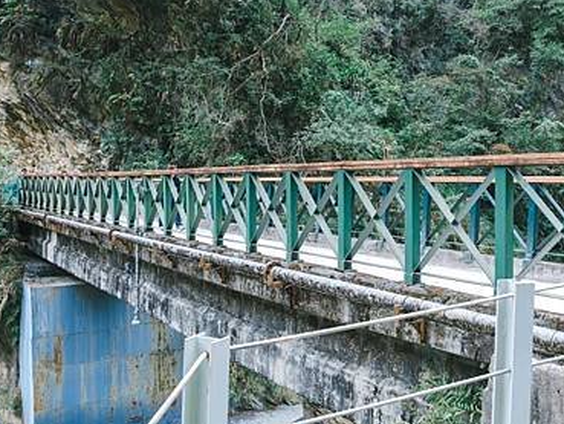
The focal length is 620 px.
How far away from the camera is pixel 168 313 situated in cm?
728

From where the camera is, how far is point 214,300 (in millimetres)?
6386

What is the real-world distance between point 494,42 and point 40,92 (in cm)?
1286

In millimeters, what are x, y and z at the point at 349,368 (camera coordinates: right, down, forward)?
(493, 1137, 4511)

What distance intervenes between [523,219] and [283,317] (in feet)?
33.4

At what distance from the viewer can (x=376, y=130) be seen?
47.1ft

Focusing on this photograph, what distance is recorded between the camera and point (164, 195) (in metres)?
7.61

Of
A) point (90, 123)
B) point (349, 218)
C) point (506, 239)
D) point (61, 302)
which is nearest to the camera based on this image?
point (506, 239)

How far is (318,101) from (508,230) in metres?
12.1

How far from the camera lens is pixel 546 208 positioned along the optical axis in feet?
11.6

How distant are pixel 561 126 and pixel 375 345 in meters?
12.1

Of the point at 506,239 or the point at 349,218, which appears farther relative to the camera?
the point at 349,218

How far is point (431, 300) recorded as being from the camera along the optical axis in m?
3.88

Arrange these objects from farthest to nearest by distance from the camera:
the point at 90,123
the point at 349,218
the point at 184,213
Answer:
1. the point at 90,123
2. the point at 184,213
3. the point at 349,218

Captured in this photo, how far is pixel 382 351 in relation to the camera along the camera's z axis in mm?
4301

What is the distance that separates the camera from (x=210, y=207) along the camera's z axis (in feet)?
22.1

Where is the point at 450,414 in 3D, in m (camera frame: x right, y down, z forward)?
(1.03, 1.23, 3.75)

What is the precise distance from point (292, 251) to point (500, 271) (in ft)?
6.69

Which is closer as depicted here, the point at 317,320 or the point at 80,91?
the point at 317,320

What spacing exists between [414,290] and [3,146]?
16686 millimetres

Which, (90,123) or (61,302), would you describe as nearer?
(61,302)

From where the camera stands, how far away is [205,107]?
15.5 meters

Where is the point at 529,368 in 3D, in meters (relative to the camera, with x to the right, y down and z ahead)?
(0.88, 0.56, 2.17)
